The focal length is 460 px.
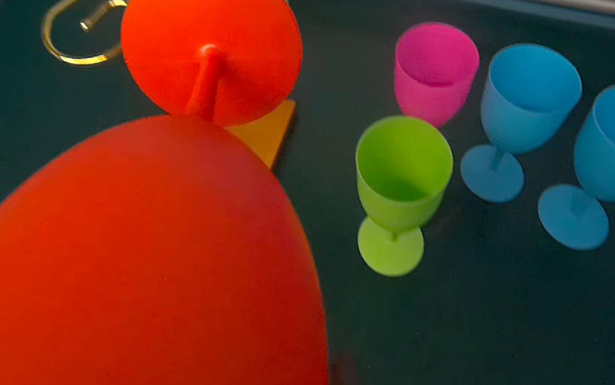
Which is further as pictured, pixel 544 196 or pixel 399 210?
pixel 544 196

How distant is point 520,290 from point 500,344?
0.193 feet

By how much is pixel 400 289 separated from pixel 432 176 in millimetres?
139

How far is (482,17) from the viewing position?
681 millimetres

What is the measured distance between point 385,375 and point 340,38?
44.4cm

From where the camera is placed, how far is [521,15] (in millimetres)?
677

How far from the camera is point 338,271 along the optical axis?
52.7 centimetres

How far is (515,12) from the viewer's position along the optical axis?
0.679 m

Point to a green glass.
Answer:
(401, 174)

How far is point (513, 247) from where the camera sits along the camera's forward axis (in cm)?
52.1

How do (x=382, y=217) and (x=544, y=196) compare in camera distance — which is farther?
(x=544, y=196)

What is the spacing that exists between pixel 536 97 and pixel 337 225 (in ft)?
0.845

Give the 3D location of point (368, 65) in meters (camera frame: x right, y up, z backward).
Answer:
(0.092, 0.180, -0.658)

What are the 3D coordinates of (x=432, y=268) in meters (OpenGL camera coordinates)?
(0.139, -0.074, -0.519)

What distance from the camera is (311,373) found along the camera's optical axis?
7.4 cm

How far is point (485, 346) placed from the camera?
48.0 centimetres

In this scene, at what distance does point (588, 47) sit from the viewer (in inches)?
25.12
